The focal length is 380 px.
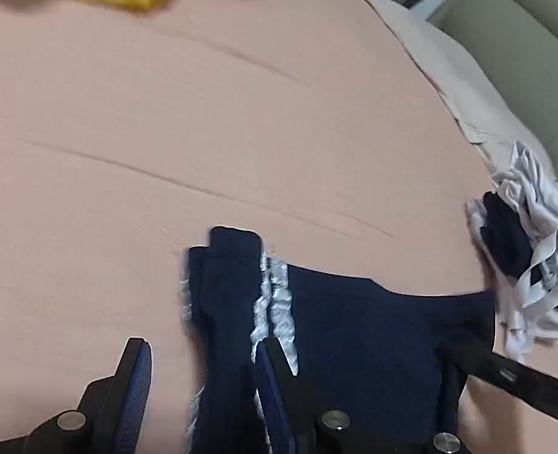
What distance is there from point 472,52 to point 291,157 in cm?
122.0

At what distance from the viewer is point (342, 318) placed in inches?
8.14

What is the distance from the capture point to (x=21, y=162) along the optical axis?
0.155 metres

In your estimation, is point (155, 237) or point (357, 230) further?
point (357, 230)

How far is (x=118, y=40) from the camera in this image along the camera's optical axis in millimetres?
253

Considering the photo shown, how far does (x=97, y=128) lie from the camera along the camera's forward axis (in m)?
0.194

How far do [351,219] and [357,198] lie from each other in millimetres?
27

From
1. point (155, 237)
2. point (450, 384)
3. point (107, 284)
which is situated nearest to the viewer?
point (107, 284)

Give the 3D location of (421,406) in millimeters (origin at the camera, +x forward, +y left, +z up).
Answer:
(203, -93, -106)

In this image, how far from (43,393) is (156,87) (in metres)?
0.207

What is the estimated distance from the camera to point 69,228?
153 millimetres

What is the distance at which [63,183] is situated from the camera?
163mm

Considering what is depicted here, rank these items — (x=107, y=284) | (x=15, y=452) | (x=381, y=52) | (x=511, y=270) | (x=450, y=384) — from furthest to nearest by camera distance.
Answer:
(x=381, y=52), (x=511, y=270), (x=450, y=384), (x=107, y=284), (x=15, y=452)

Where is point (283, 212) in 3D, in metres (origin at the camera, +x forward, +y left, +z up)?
(0.237, -0.003, 0.009)

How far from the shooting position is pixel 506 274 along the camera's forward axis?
34.5cm

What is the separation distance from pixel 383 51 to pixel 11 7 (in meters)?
0.611

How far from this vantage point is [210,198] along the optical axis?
0.690 ft

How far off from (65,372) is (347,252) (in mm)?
186

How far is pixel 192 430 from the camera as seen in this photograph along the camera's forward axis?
5.30 inches

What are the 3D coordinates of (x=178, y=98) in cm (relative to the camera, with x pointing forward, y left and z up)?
(24.7, 6.7, 9.0)

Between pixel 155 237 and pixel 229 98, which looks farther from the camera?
pixel 229 98

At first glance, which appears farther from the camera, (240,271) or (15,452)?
(240,271)

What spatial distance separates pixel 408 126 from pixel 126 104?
1.199ft
